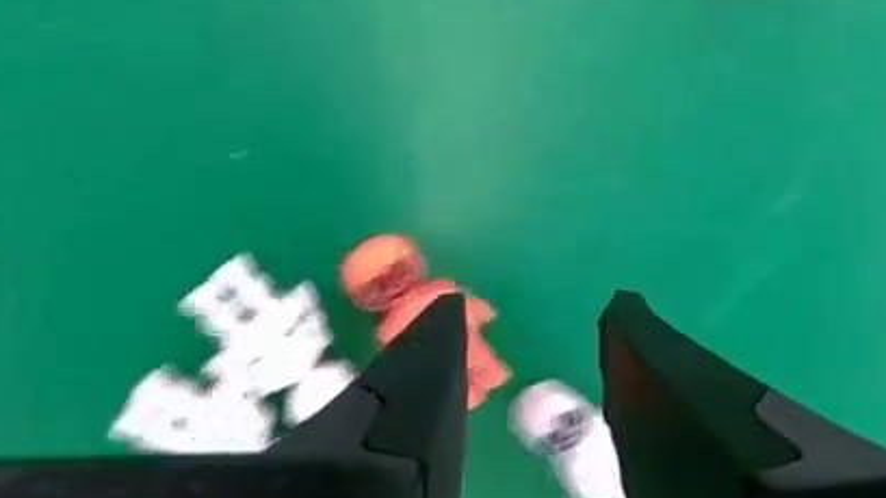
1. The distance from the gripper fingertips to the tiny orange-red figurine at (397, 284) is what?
3.9 centimeters.
